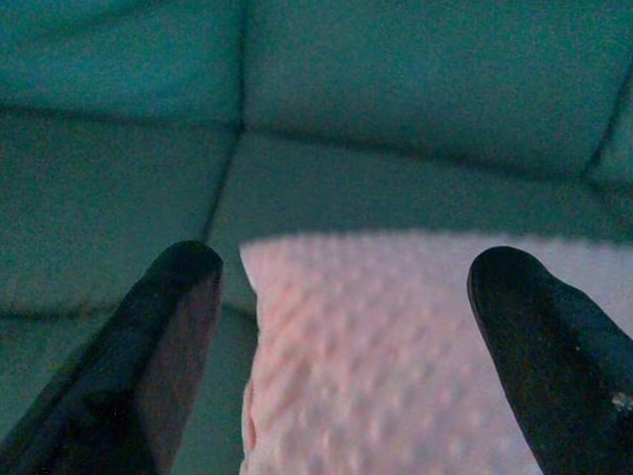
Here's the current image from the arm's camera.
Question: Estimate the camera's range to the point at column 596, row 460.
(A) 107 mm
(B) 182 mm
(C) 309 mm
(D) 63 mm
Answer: (D)

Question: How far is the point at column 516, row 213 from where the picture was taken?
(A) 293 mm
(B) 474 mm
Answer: (B)

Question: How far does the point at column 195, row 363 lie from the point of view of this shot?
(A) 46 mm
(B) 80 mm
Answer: (B)

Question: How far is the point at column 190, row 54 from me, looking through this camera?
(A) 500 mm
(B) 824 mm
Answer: (A)

